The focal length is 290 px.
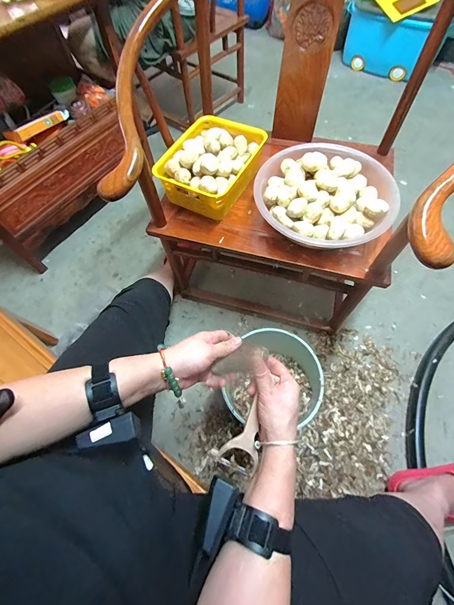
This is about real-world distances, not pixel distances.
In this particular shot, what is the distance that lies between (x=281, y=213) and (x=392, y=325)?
2.088ft

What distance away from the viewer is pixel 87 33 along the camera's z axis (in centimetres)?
95.9

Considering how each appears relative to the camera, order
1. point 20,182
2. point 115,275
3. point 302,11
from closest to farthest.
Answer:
point 302,11
point 20,182
point 115,275

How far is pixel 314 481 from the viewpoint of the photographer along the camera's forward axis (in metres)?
0.824

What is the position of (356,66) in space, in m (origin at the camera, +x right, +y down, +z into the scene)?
(0.745, -1.365, 1.542)

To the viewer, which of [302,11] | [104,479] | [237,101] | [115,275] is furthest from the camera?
[237,101]

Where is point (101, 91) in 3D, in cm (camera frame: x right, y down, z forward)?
(-44.6, -75.6, 94.8)

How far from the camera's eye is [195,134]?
713 millimetres

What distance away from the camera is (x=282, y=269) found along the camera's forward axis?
0.731 meters

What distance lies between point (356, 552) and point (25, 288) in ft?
3.934

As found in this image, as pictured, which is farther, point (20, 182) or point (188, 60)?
point (188, 60)

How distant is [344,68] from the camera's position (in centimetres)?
160.4

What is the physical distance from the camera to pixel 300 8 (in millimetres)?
592

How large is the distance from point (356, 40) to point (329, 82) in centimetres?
24.2

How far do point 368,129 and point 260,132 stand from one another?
1.015 meters

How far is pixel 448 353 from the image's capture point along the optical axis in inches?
36.76

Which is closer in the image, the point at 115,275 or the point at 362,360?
the point at 362,360

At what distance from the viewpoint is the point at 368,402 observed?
0.906 metres

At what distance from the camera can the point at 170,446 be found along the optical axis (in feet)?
2.858

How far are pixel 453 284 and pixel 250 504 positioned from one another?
3.497 feet

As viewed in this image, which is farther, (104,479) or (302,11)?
(302,11)

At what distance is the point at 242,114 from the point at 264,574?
176.2 cm

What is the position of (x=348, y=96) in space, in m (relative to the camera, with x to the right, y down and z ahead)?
(0.660, -1.127, 1.478)
